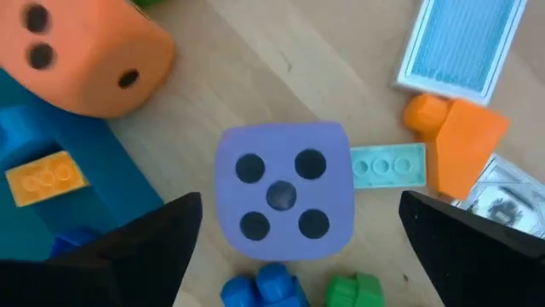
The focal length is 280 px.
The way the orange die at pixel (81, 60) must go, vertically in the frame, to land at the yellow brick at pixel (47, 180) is down.
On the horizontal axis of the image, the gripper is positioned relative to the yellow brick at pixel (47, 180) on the right.
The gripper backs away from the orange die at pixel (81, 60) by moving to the right.
